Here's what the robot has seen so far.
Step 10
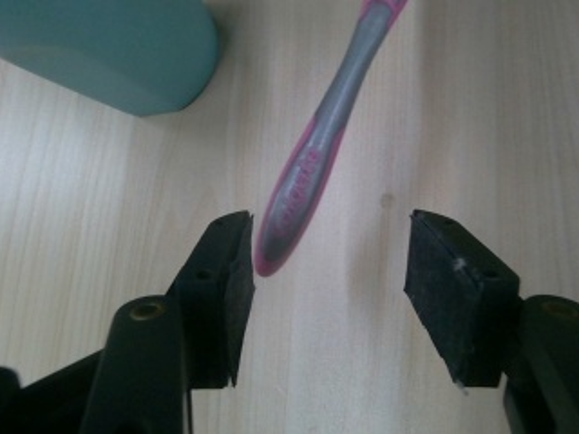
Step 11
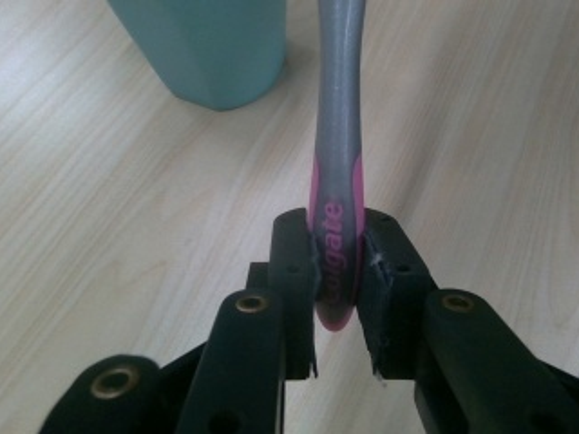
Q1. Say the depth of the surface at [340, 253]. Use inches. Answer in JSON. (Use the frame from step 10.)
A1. {"result_in": 6.7}

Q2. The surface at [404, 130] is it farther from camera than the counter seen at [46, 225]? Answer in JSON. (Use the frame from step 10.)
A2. {"result": false}

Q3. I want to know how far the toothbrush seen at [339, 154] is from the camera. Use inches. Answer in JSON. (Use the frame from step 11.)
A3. {"result_in": 3.4}

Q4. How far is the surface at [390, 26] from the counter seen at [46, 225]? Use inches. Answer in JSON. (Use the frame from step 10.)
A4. {"result_in": 8.5}

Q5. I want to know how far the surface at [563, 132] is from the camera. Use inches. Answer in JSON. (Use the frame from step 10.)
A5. {"result_in": 5.9}

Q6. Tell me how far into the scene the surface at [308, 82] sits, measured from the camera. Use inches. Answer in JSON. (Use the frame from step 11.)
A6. {"result_in": 8.6}

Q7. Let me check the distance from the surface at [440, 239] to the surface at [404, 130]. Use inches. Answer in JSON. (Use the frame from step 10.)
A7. {"result_in": 3.7}

